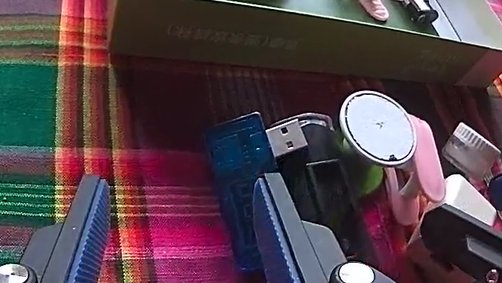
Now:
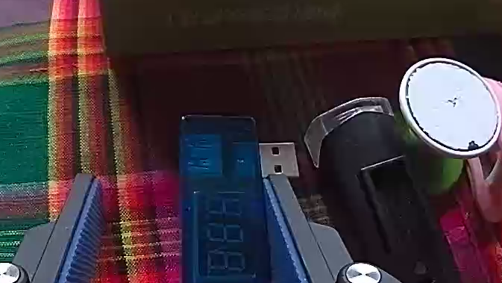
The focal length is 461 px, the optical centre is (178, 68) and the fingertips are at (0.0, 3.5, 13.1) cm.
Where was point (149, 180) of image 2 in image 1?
[138, 155]
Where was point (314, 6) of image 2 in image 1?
[279, 39]
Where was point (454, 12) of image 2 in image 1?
[389, 60]
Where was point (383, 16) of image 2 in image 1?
[331, 55]
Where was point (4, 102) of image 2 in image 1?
[17, 77]
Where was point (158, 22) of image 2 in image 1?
[158, 31]
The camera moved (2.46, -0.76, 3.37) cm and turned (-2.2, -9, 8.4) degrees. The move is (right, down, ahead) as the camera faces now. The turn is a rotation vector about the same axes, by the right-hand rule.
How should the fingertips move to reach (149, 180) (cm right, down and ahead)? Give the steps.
Same point in image 1: (138, 155)
Lens distortion: small
With the camera's turn undone = (138, 155) rotated by (2.2, 9, -8.4) degrees = (222, 136)
Parallax in x = 222 − 149 = 73 px
Pixels from centre = 222 − 178 = 44 px
Depth = (focal length × move right − pixels from centre × move ahead) / parallax = (461 × 2.46 − 44 × 3.37) / 73 = (1134.06 − 148.28) / 73 = 985.78 / 73 = 13.5 cm
Right of the camera = (x − centre x) × depth / focal length = (149 − 178) × 13.5 / 461 = -0.8 cm
Down from the camera = (y − centre y) × depth / focal length = (180 − 68) × 13.5 / 461 = 3.3 cm
From the fingertips = (right, down, depth) − fingertips = (-0.8, 3.3, 13.5) − (0.0, 3.5, 13.1) = (-0.8, -0.2, 0.4) cm
Between the fingers? yes
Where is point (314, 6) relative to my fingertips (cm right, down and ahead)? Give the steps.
Same point in image 1: (279, 39)
Lens distortion: small
With the camera's turn undone = (279, 39) rotated by (2.2, 9, -8.4) degrees = (352, -1)
Parallax in x = 352 − 314 = 38 px
Pixels from centre = 352 − 178 = 174 px
Depth = (focal length × move right − pixels from centre × move ahead) / parallax = (461 × 2.46 − 174 × 3.37) / 38 = (1134.06 − 586.38) / 38 = 547.68 / 38 = 14.4 cm
Right of the camera ≈ 4.4 cm
Down from the camera ≈ -2.0 cm
From the fingertips = (right, down, depth) − fingertips = (4.4, -2.0, 14.4) − (0.0, 3.5, 13.1) = (4.4, -5.5, 1.3) cm
Between the fingers? no
